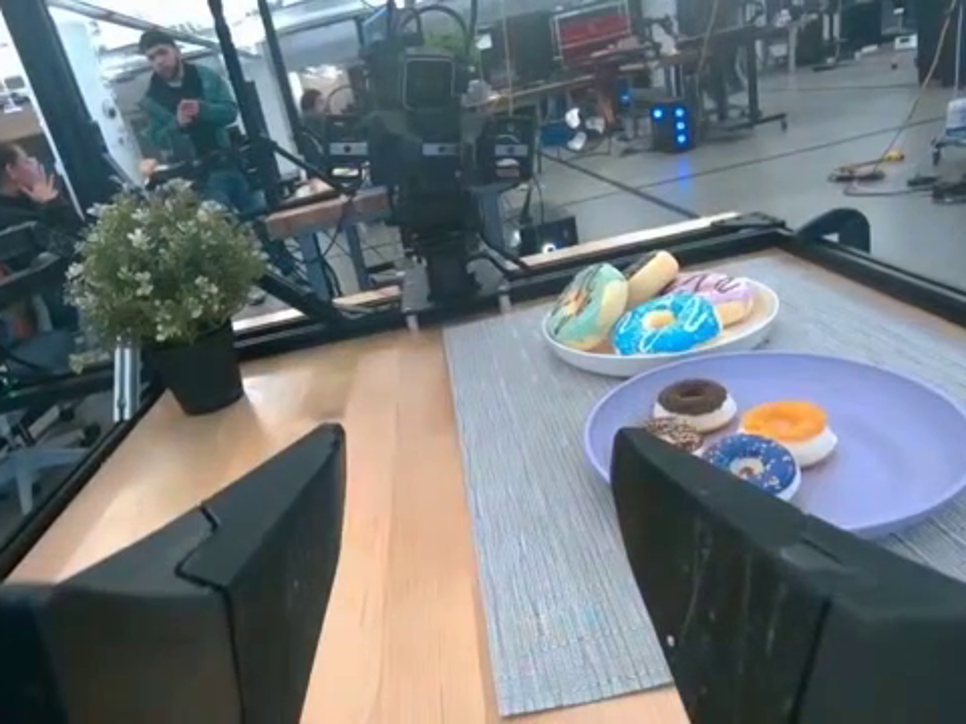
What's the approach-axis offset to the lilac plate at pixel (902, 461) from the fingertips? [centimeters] Looking down the gripper's axis, the fingertips are behind the lilac plate by 21.2 centimeters.
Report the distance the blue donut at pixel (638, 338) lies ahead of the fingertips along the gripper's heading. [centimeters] The axial distance from the jaws to the blue donut at pixel (638, 338) is 39.0 centimeters.
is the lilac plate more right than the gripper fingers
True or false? True.
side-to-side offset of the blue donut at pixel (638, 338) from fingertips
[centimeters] The lateral shift required before the jaws line up with the blue donut at pixel (638, 338) is 15.9 centimeters right.
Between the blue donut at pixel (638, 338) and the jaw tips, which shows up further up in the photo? In the photo, the blue donut at pixel (638, 338) appears further up.
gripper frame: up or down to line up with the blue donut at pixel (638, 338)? In the tool frame, pointing straight at the blue donut at pixel (638, 338) requires the gripper to move down.
